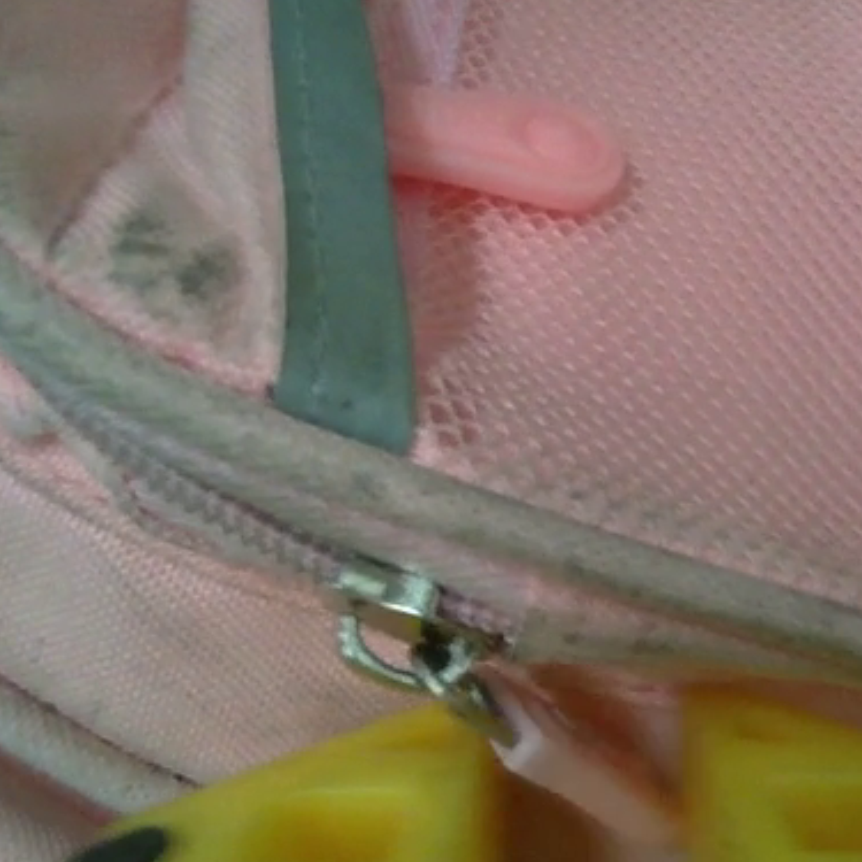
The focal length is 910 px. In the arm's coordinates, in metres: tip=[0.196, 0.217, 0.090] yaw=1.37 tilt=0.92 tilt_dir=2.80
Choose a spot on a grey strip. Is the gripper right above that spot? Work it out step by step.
Grey strip: pixel (327, 182)
Going straight down, the gripper lands at: (587, 733)
Error right in the picture ≈ -0.028 m
Error up in the picture ≈ 0.041 m
Picture right, in the arm's axes = (cos(yaw), sin(yaw)) = (cos(1.37), sin(1.37)) = (0.199, 0.980)
Picture up, in the arm's axes = (-sin(yaw), cos(yaw)) = (-0.980, 0.199)
Move = error right * picture right + error up * picture up = -0.028 * (0.199, 0.980) + 0.041 * (-0.980, 0.199) = (-0.046, -0.019) m
Goal = tip + move = (0.196, 0.217) + (-0.046, -0.019) = (0.150, 0.198) m
Length of the move = sqrt((-0.046)^2 + (-0.019)^2) = 0.050 m
Lined up (within 0.02 m)? 0.050 >= 0.02, so no
